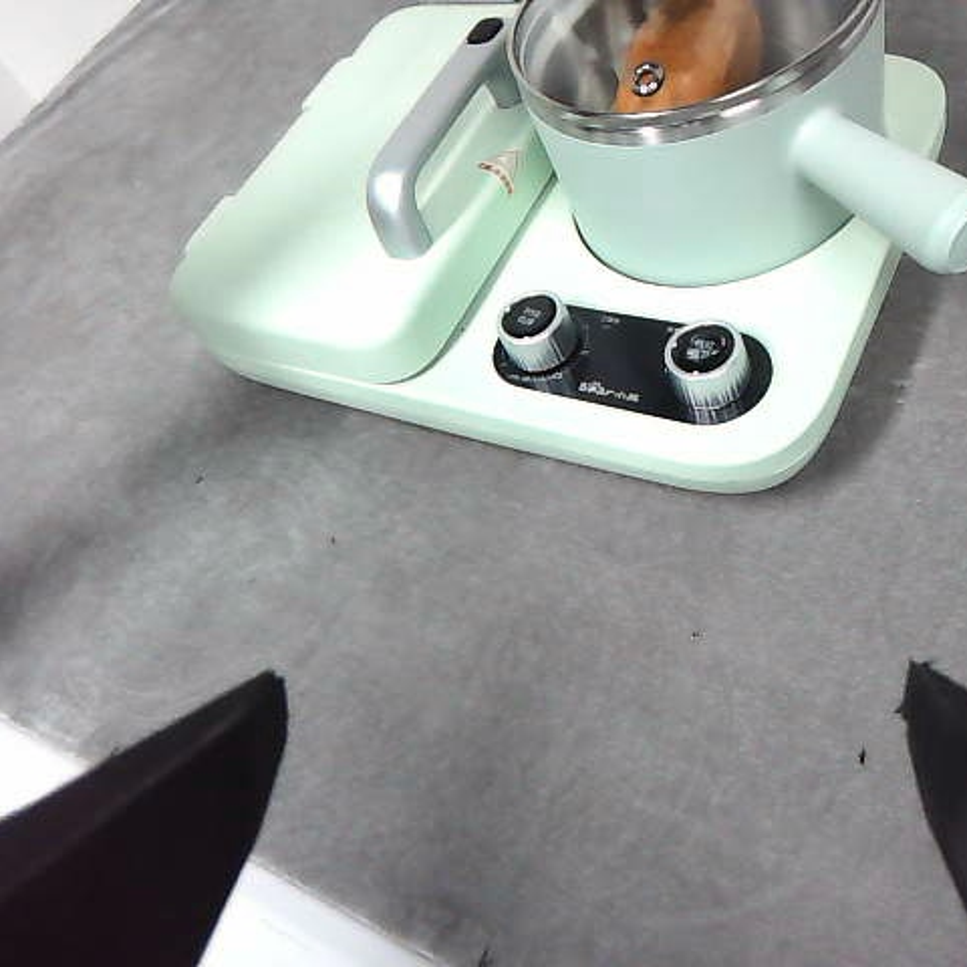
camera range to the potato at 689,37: 38.4 centimeters.
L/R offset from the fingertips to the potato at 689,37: 4.0 centimeters to the right.
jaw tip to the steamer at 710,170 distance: 29.0 centimeters.
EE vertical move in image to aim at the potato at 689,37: Up.
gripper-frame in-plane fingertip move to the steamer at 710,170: 4.6 centimeters to the right, then 5.6 centimeters up.
